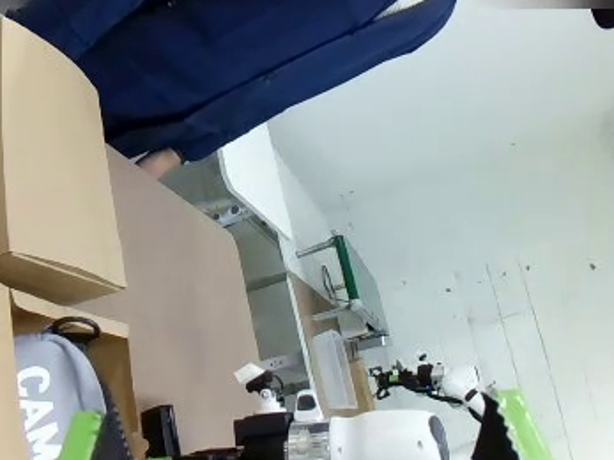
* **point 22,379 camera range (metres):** 0.46
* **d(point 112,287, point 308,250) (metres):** 1.77
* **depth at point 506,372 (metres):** 3.49
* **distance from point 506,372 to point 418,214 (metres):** 1.08
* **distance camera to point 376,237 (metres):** 3.88
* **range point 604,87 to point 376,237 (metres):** 1.64
